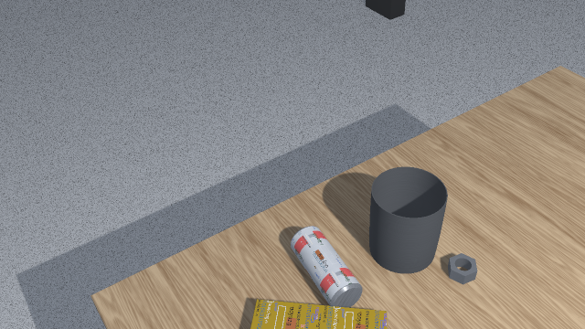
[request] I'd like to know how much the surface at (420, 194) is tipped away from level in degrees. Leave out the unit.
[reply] 89
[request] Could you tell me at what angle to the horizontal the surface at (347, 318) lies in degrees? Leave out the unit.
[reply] 0
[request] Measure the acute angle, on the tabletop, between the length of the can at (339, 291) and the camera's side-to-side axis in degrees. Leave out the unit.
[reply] 63
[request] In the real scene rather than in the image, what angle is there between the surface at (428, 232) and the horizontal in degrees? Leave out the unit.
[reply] 89
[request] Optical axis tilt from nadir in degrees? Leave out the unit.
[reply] 49
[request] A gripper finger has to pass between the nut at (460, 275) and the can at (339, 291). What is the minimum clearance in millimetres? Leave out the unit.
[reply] 141
